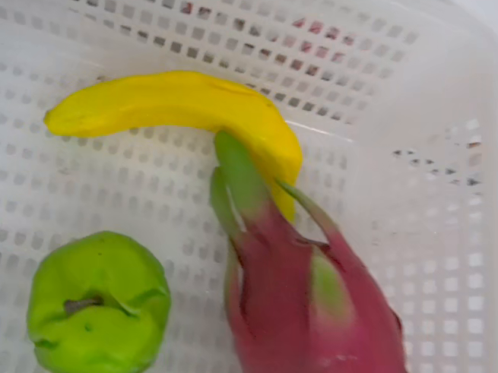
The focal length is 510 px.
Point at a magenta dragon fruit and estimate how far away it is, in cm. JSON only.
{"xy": [314, 322], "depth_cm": 22.3}
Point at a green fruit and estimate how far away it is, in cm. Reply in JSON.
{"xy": [101, 291], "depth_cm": 22.5}
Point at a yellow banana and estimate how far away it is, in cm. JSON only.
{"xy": [177, 97], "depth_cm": 29.7}
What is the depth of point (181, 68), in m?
0.32
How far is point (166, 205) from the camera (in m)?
0.31
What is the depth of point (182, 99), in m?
0.30
